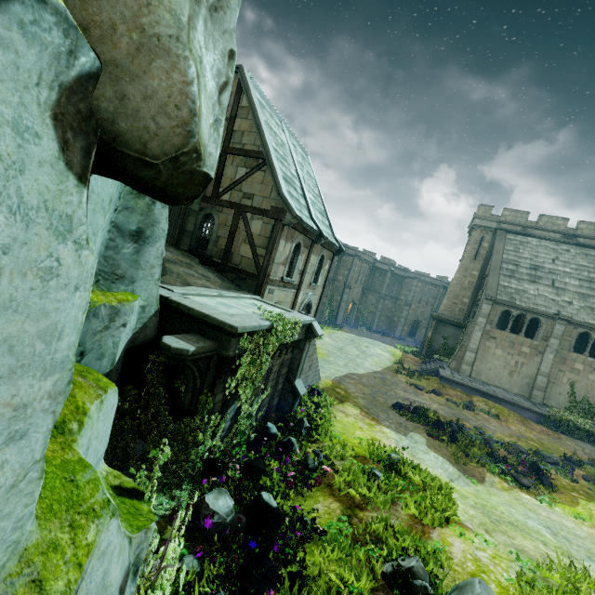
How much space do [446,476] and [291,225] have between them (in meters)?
11.5

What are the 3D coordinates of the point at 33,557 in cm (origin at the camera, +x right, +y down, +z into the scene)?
(-213, 210, 240)

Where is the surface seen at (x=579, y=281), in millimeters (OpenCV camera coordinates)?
(23118, -1333, 24375)

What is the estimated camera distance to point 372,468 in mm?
7734

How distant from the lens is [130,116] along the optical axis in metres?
2.41

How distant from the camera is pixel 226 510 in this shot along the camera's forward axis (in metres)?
5.73

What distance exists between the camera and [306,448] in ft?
27.9

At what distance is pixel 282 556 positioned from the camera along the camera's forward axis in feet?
16.9

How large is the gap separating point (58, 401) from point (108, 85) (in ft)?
8.32

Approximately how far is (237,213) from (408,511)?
1210 cm

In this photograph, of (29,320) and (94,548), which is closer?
(29,320)

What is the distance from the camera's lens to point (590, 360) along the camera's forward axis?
21.9 meters

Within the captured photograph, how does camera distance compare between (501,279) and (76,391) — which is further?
(501,279)

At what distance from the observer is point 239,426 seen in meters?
8.92

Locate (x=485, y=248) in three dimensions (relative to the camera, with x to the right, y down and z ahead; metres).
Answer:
(18.74, -4.86, 29.61)

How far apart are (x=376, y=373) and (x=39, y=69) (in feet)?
72.2

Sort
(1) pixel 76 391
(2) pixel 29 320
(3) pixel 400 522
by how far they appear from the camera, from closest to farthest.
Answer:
(2) pixel 29 320
(1) pixel 76 391
(3) pixel 400 522

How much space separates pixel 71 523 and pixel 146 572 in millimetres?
2101

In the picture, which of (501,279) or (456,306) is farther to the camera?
(456,306)

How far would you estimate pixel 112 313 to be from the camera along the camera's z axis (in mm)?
5637

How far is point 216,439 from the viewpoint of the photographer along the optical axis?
7.81 metres

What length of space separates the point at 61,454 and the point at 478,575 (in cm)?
700

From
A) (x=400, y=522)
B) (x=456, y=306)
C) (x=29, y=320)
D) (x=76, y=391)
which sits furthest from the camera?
(x=456, y=306)
